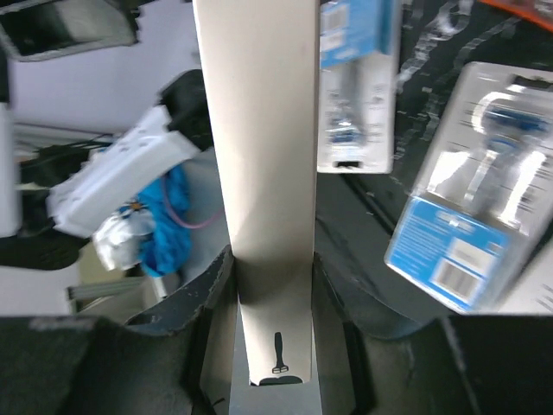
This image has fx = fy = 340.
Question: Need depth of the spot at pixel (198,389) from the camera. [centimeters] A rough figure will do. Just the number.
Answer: 7

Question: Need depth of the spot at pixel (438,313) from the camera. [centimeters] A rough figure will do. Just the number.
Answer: 31

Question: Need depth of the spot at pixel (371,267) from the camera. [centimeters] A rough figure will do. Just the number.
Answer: 36

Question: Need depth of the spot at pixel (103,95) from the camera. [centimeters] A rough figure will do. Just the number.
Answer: 66

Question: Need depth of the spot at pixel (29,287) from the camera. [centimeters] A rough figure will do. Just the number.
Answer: 197

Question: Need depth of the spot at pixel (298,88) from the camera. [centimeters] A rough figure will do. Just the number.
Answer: 10

